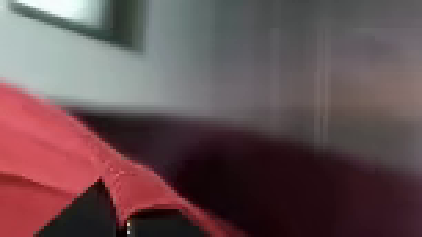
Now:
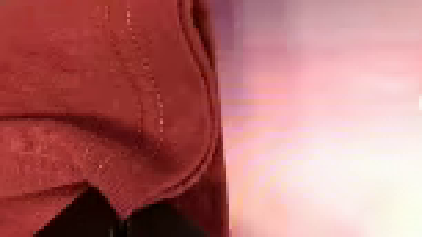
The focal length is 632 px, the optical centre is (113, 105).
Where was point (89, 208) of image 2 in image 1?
on the gripper
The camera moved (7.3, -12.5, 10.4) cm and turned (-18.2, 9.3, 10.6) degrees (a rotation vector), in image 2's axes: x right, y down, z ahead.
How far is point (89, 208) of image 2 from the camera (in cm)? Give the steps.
Same point in image 1: it moves with the camera, so can't triangulate
Estimated depth ~ 13.8 cm
